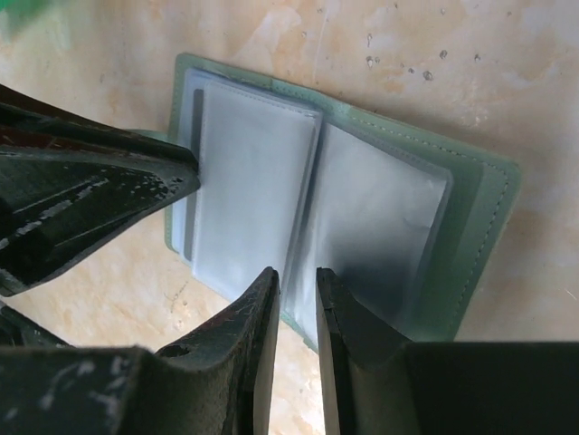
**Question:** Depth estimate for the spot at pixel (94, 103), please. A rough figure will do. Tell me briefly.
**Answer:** Estimated at 238 mm.

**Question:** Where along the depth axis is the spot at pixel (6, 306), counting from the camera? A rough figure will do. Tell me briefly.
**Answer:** Somewhere near 435 mm.

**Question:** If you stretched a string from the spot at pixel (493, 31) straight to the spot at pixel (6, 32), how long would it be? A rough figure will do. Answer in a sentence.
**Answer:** My estimate is 315 mm.

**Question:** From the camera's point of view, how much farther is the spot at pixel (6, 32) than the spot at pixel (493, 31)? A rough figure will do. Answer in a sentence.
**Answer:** I'd say 170 mm.

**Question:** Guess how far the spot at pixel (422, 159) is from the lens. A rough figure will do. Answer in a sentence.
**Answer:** It's about 130 mm away.

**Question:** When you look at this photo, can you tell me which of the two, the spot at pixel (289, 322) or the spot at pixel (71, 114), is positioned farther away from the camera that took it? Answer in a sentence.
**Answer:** That would be the spot at pixel (289, 322).

